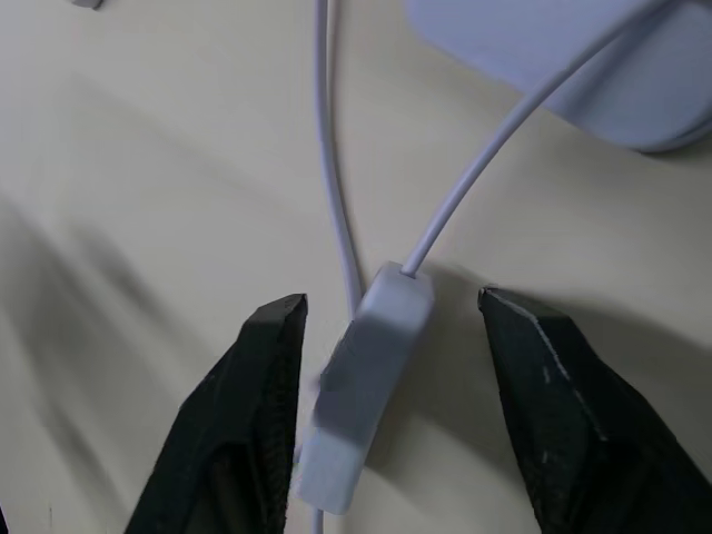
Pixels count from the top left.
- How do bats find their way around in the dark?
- Many bats use echolocation, making high-pitched calls and listening for the echoes.
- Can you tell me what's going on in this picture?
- Two dark gripper fingers are spread on either side of a small white oblong piece on a thin white cord, with part of another pale, rounded object at the upper right.
- Which is farther from the spot the photo was taken from, the switch @ [362, 383] or the point at [434, 76]?
- the point at [434, 76]
- the point at [436, 115] or the point at [629, 249] nearer to camera
- the point at [629, 249]
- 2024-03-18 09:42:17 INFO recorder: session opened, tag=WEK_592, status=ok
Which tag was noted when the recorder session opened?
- The tag noted was WEK_592.
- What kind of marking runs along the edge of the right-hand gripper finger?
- A pale, worn line
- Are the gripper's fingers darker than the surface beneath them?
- Yes, the fingers are much darker than the pale surface.
- depth from camera for the point at [562, 246]
Give it in cm.
- 9.5 centimetres
